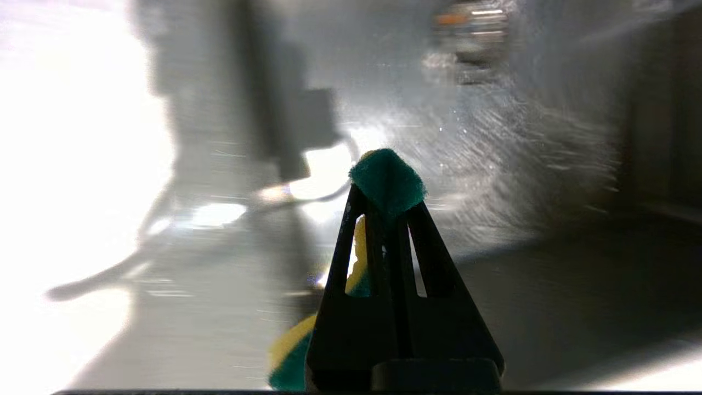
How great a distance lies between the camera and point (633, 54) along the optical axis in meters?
0.441

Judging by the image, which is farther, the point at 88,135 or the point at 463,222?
the point at 463,222

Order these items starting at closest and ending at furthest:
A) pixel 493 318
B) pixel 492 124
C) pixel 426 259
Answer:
1. pixel 426 259
2. pixel 493 318
3. pixel 492 124

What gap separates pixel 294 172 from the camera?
1.292 ft

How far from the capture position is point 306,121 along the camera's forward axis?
0.387 m

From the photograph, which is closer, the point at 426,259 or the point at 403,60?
the point at 426,259

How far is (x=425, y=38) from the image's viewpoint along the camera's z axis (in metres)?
0.400

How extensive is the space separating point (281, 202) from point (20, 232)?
254 millimetres

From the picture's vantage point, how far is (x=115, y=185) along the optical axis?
361 mm

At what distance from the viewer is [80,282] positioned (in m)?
0.371

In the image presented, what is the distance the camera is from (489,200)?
1.456 feet

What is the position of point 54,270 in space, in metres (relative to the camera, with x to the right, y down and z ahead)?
(-0.300, 0.070, 0.364)

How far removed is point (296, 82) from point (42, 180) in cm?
26.6

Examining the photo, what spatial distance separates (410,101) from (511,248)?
8.81 inches

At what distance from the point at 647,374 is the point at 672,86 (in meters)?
0.343

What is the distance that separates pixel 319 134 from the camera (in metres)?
0.392

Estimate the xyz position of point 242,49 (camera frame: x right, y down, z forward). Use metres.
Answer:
(-0.108, -0.154, 0.360)
